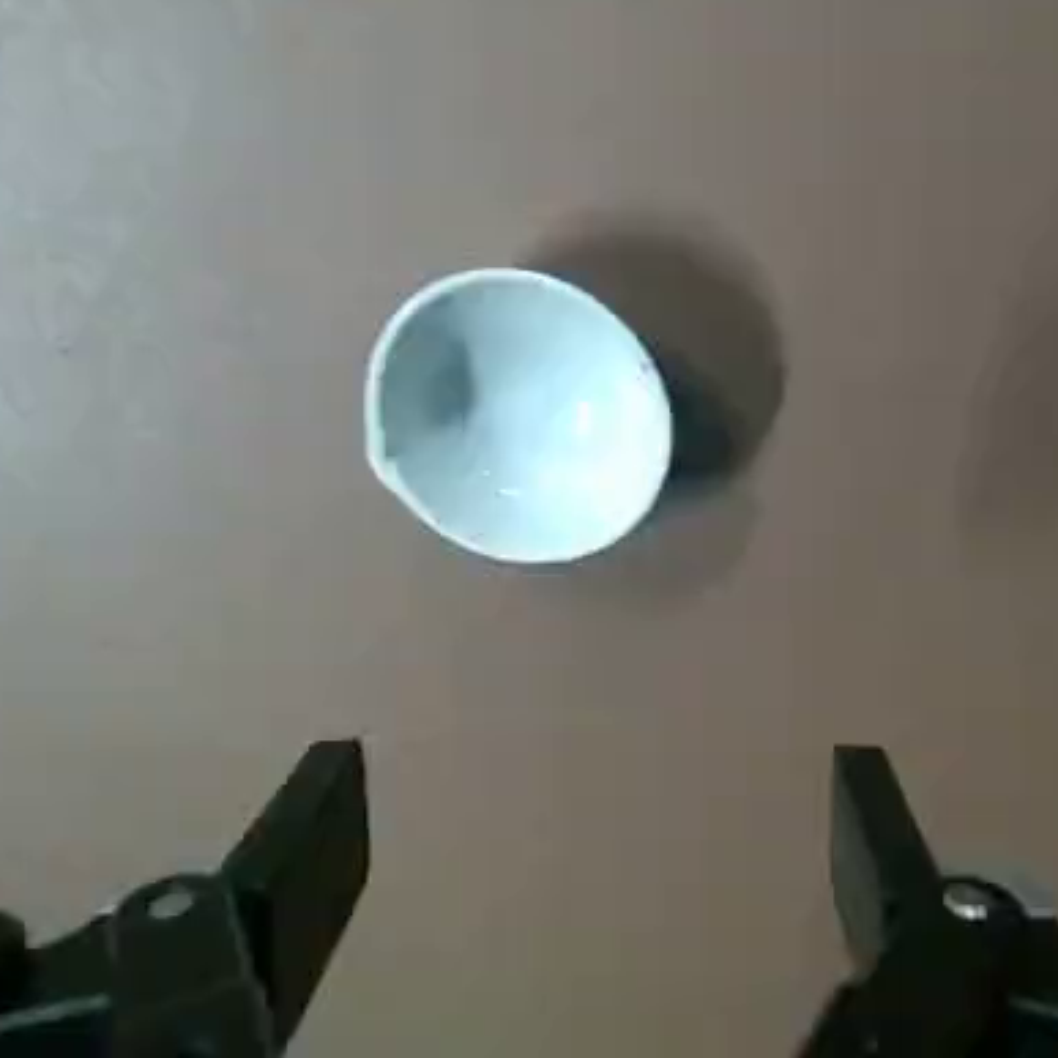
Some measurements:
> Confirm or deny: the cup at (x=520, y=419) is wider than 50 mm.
yep
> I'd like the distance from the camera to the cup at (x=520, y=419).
Approximately 241 mm.
